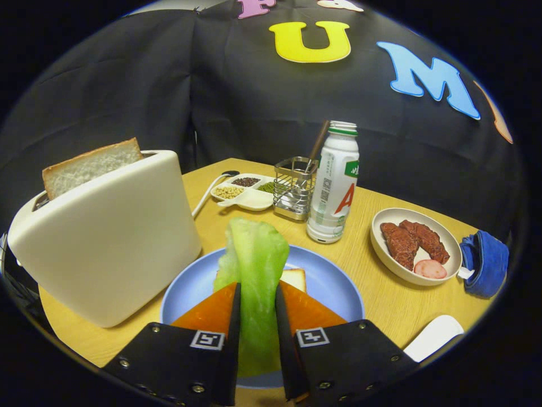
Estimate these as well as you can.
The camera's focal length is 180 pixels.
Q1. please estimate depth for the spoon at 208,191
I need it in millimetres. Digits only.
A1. 386

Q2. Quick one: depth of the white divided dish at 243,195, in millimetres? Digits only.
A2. 385

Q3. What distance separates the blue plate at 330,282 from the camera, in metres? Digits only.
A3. 0.184

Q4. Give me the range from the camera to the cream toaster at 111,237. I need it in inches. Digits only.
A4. 4.2

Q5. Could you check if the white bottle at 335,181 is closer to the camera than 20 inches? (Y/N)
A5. Y

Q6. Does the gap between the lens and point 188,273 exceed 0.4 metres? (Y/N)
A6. N

